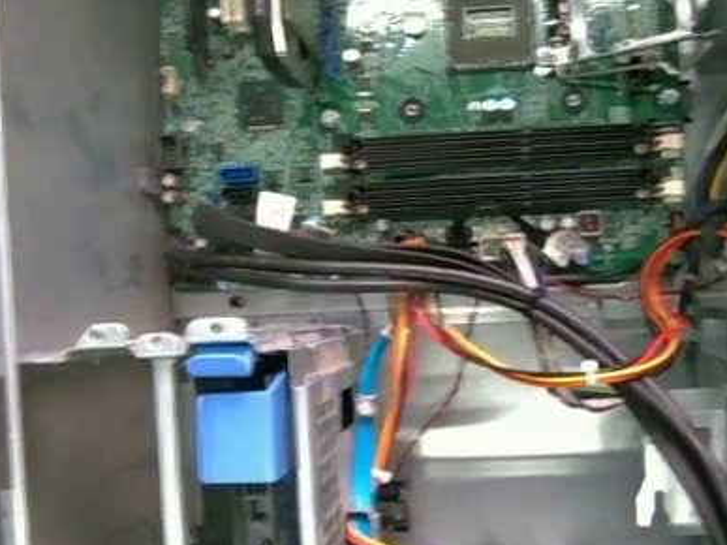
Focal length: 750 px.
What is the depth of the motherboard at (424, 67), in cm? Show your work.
Actual size: about 23.9 cm
Endpoints: (162, 67), (677, 67)
Apparent size = 677 - 162 = 515 px
Depth = focal length * actual size / apparent size = 750 * 23.9 / 515 = 34.8 cm
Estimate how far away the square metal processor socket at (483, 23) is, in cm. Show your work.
Actual size: about 3.9 cm
Endpoints: (448, 25), (532, 21)
Apparent size = sqrt((532 - 448)^2 + (25 - 21)^2) = 84 px
Depth = focal length * actual size / apparent size = 750 * 3.9 / 84 = 34.8 cm
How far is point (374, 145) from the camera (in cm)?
34.3
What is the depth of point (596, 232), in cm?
33.7
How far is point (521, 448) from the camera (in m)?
0.366
